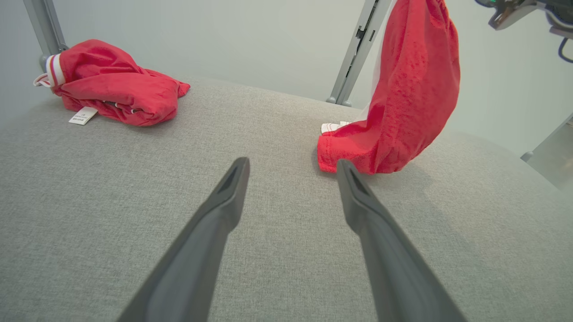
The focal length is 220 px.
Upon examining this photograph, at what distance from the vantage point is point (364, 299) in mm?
207

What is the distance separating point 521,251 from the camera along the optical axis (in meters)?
0.29

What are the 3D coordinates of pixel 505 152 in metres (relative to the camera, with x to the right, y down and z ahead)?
(0.569, -0.004, 0.548)

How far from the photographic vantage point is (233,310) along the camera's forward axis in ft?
0.59

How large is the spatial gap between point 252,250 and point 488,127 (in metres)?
1.23

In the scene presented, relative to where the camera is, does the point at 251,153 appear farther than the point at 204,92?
No

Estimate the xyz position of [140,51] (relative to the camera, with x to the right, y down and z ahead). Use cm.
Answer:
(-51.3, -36.2, 75.2)

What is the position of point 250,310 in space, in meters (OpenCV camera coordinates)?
(-0.031, 0.133, 0.183)

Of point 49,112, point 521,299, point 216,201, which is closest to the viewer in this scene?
point 216,201

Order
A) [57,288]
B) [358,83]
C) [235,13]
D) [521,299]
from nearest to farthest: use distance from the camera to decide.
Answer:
[57,288] < [521,299] < [235,13] < [358,83]

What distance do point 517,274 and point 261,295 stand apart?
32.7 cm

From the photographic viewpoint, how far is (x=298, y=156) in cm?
32.1

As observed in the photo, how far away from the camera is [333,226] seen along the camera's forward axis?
250 mm

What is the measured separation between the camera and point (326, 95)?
875mm

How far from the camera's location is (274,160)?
0.997ft

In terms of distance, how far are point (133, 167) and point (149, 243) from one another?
98 millimetres

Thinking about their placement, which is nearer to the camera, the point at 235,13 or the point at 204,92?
the point at 204,92

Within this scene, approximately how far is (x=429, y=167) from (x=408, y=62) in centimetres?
23.3

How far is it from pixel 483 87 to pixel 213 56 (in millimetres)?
1047

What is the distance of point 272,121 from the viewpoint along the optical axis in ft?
1.24

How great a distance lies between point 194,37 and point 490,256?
90.6cm

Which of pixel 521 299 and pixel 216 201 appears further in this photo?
pixel 521 299

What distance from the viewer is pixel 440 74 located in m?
0.22
